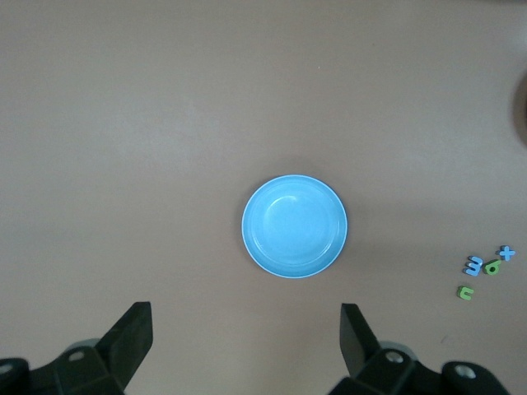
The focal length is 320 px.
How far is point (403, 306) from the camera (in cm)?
64.5
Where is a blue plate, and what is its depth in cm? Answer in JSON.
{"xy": [293, 221], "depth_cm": 62.7}
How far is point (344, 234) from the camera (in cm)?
60.4
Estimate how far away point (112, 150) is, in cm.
62.5
